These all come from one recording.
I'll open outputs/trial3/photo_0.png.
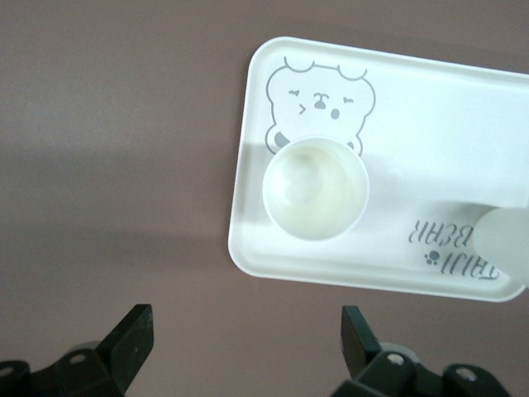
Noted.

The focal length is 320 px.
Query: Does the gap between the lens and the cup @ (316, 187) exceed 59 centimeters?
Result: No.
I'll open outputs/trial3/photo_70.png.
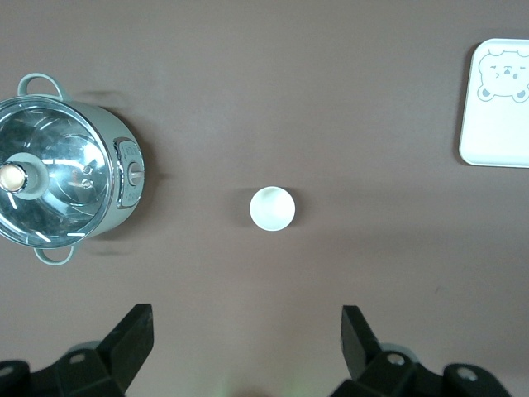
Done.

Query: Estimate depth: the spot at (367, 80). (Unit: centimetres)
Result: It's 58.6 centimeters away.
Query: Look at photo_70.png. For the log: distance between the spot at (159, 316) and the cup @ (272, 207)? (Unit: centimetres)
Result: ~36.1 centimeters
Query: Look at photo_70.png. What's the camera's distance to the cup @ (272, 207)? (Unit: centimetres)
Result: That's 54.6 centimeters.
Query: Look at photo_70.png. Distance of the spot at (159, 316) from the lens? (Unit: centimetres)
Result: Its depth is about 68.1 centimeters.
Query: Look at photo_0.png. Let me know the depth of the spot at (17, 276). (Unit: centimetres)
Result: I'd say 31.5 centimeters.
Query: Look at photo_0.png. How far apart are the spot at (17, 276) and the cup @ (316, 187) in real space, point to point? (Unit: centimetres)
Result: approx 30.7 centimeters
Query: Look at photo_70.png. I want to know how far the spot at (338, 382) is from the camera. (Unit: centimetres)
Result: It's roughly 68.7 centimeters from the lens.
